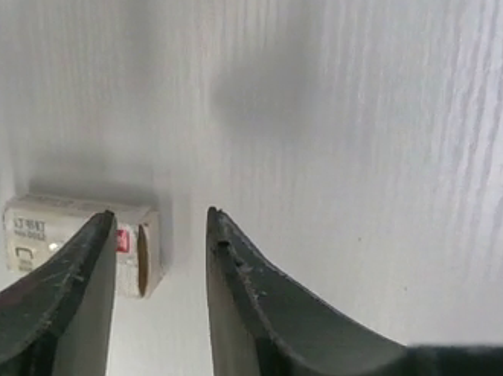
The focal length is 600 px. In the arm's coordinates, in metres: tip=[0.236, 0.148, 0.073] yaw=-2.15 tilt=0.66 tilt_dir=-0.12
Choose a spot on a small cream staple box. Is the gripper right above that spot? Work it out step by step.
Small cream staple box: at (41, 223)
Spot straight below the gripper: (220, 154)
Offset right in the image: about -0.063 m
Offset up in the image: about -0.029 m
Image right, in the arm's axes = (cos(yaw), sin(yaw)) = (cos(-2.15), sin(-2.15)) = (-0.547, -0.837)
Image up, in the arm's axes = (-sin(yaw), cos(yaw)) = (0.837, -0.547)
Move = offset right * image right + offset up * image up = -0.063 * (-0.547, -0.837) + (-0.029) * (0.837, -0.547) = (0.010, 0.069) m
Target = tip + move = (0.236, 0.148) + (0.010, 0.069) = (0.246, 0.217) m
Distance to move = sqrt(0.010^2 + 0.069^2) = 0.070 m
Lined up (within 0.02 m)? 0.070 >= 0.02, so no
